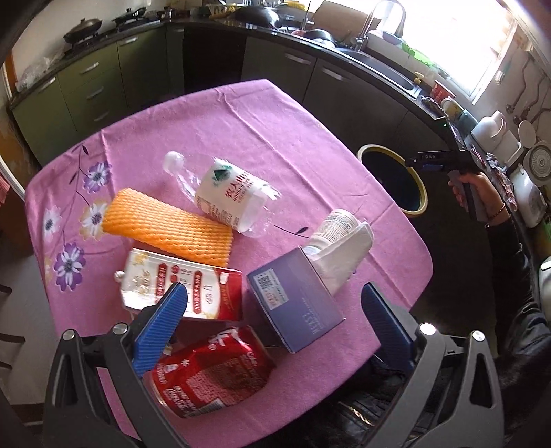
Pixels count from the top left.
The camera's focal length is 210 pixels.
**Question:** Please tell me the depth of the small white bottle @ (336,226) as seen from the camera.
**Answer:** 9.5 in, roughly.

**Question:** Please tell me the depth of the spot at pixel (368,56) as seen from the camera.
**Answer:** 29.9 in, roughly.

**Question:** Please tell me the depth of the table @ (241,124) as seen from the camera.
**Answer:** 14.5 in, roughly.

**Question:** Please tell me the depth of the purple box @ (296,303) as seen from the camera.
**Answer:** 6.3 in, roughly.

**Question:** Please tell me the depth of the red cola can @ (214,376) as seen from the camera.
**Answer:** 5.6 in, roughly.

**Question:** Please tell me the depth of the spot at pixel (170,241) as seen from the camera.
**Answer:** 7.0 in, roughly.

